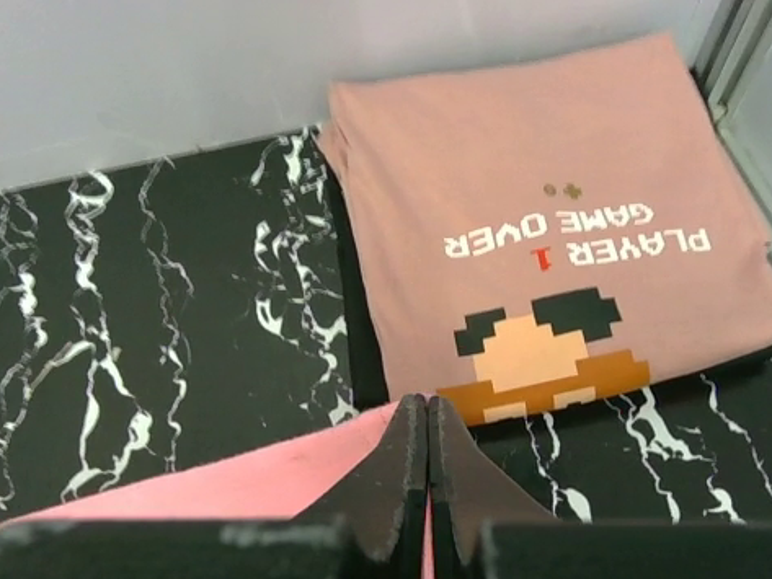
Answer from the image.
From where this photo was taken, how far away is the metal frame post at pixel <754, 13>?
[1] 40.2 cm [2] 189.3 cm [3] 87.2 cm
1

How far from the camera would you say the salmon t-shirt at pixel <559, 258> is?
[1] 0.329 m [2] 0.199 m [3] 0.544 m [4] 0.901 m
1

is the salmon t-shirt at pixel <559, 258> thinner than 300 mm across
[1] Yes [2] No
1

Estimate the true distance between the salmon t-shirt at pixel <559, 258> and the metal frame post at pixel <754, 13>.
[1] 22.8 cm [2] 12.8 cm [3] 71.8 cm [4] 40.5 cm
1

